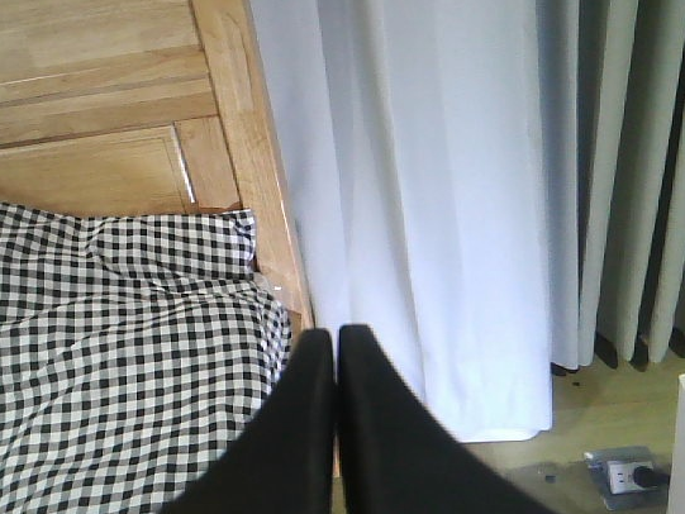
How much more distant than the surface at (x=96, y=463) is the surface at (x=567, y=271) (meters)? Leave out the unit. 0.544
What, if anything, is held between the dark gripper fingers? Nothing visible
From the camera, how far is the surface at (x=314, y=227) (meters)? Leave out the unit. 1.037
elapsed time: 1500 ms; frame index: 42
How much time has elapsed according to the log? The elapsed time is 1500 ms.
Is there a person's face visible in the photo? No, there is no face in view.
Who's closer to the camera, the floor socket at (x=621, y=475) or the surface at (x=22, y=146)? surface at (x=22, y=146)
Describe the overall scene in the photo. A wooden piece of furniture stands on the left, with a black-and-white checked cloth by it. Pale curtains hang down beside it, and a small grey socket-like fitting sits near the floor at the lower right. Dark gripper fingers reach in from the bottom of the view.
Check if the surface at (x=143, y=223) is closer to camera than the surface at (x=631, y=420). (yes/no) yes
